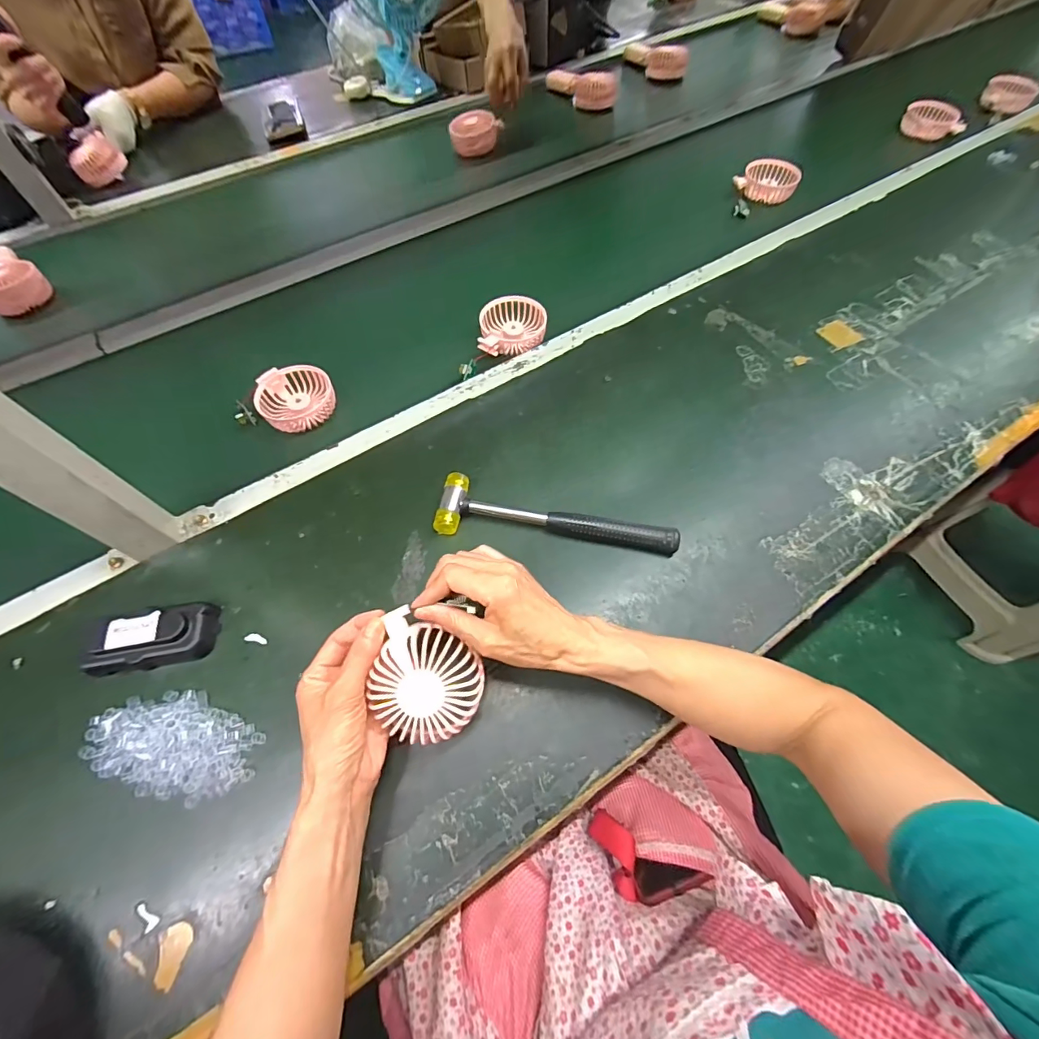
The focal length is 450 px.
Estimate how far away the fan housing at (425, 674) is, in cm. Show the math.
Opposite edges: (409, 607), (409, 744)
Actual size: about 10.5 cm
Apparent size = 744 - 607 = 137 px
Distance = focal length * actual size / apparent size = 450 * 10.5 / 137 = 34.5 cm
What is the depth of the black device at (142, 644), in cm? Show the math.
Opposite edges: (86, 653), (220, 626)
Actual size: about 12.2 cm
Apparent size = sqrt((220 - 86)^2 + (653 - 626)^2) = 137 px
Distance = focal length * actual size / apparent size = 450 * 12.2 / 137 = 40.1 cm
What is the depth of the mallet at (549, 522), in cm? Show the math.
Opposite edges: (435, 511), (680, 536)
Actual size: about 25.2 cm
Apparent size = sqrt((680 - 435)^2 + (536 - 511)^2) = 246 px
Distance = focal length * actual size / apparent size = 450 * 25.2 / 246 = 46.1 cm
